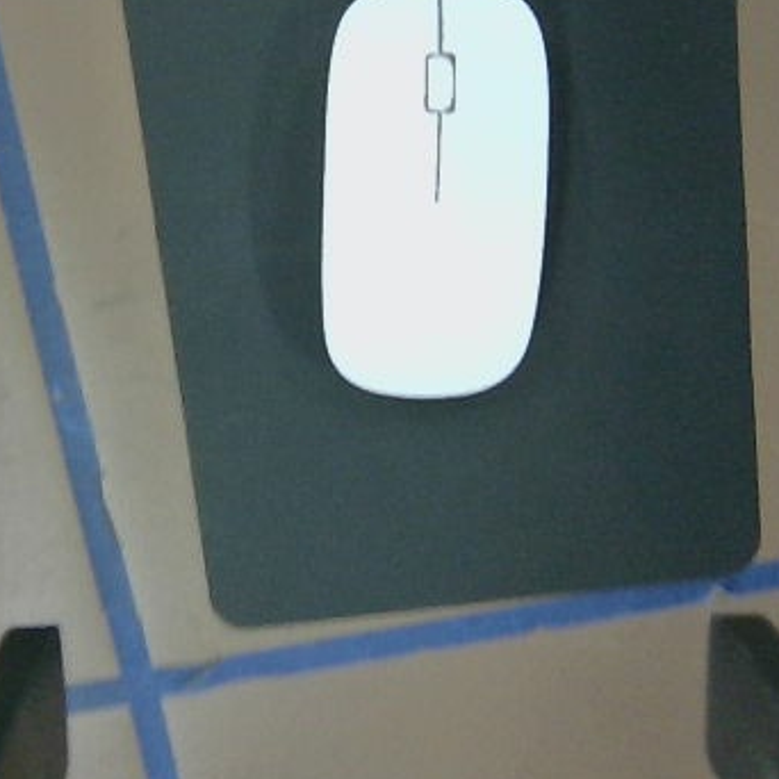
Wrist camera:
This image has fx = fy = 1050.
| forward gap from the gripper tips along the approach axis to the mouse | 15.8 centimeters |
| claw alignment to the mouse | right by 2.7 centimeters and up by 7.4 centimeters |
